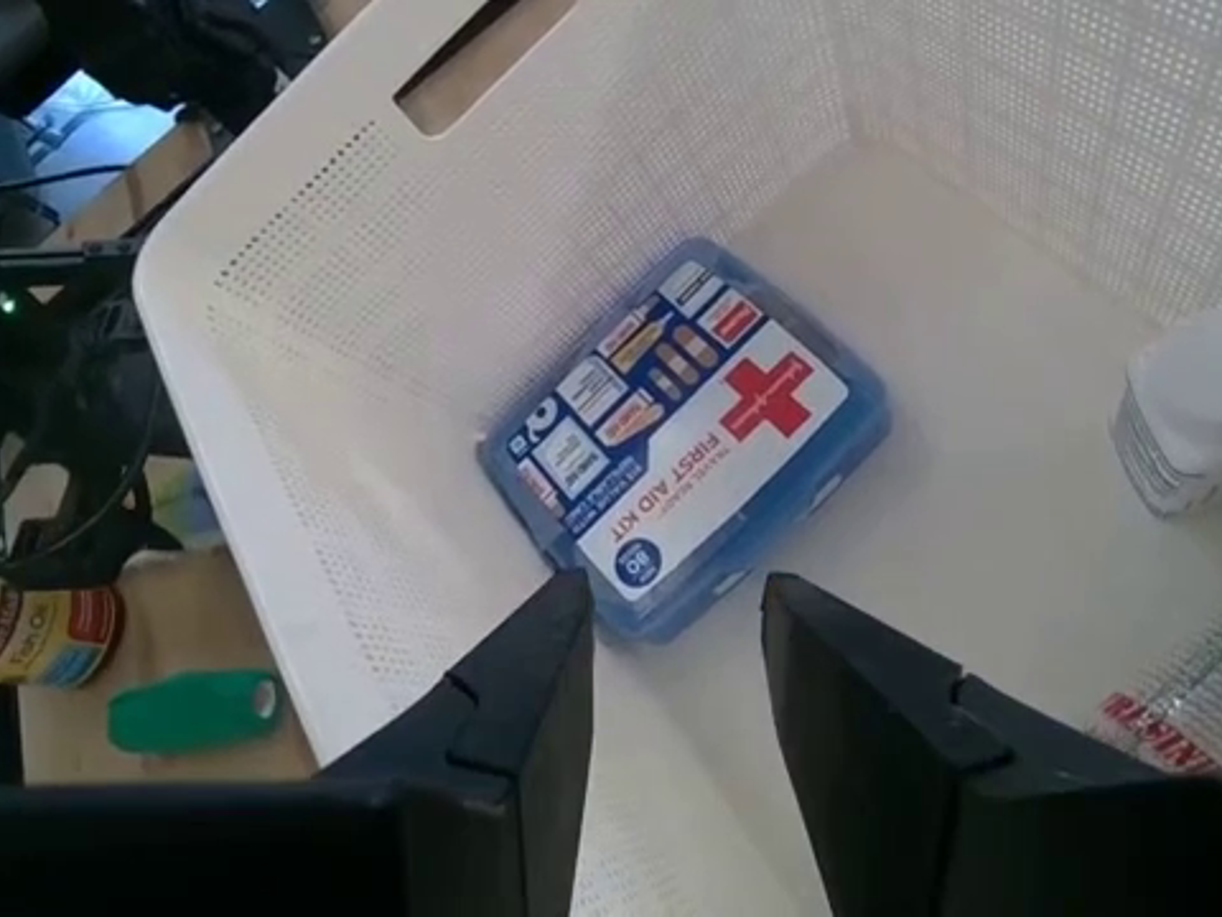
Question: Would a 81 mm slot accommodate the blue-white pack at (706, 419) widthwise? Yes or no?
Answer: No

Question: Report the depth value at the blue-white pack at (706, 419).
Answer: 35.8 cm

